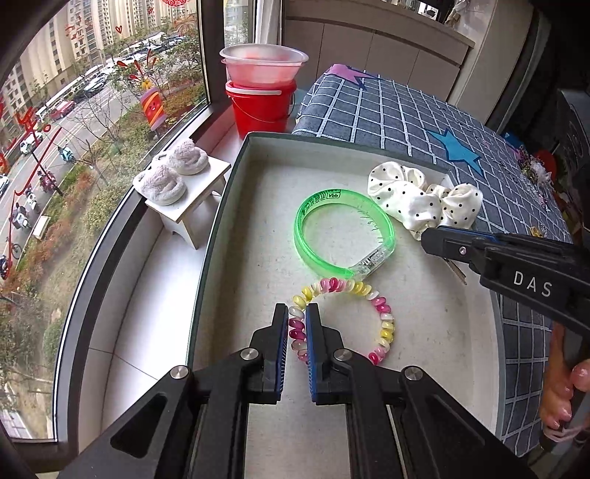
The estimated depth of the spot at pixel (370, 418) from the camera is 0.05m.
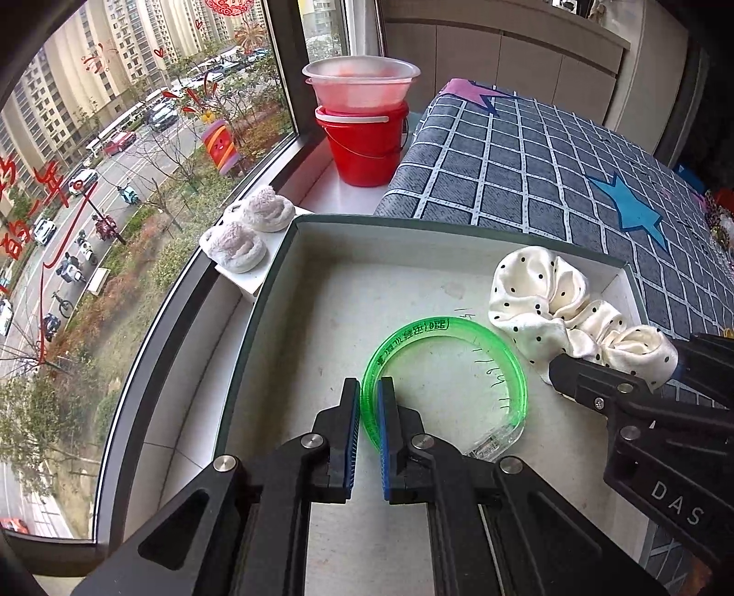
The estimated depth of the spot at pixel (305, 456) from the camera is 0.07m.
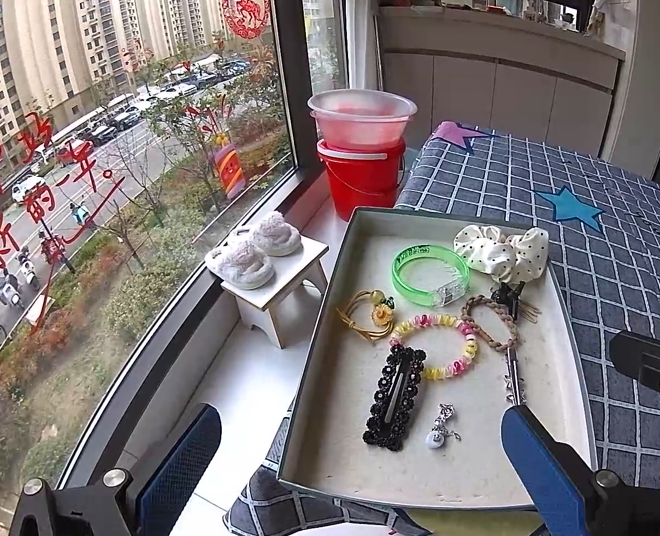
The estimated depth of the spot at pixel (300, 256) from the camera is 0.96m.
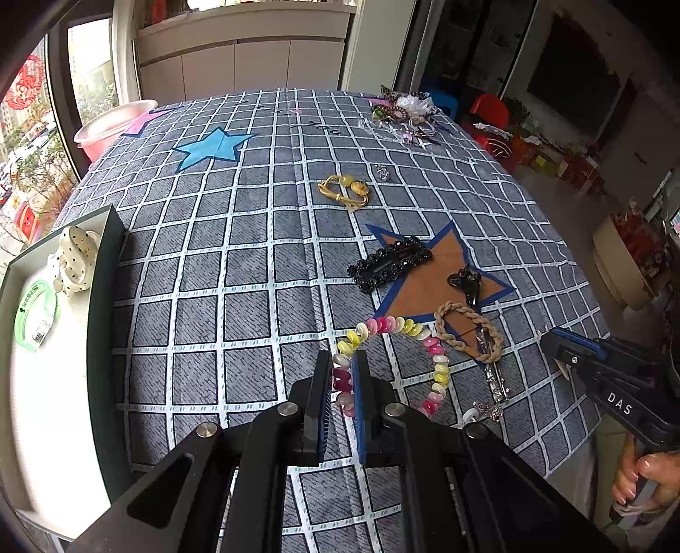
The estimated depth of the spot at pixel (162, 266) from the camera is 0.19m.
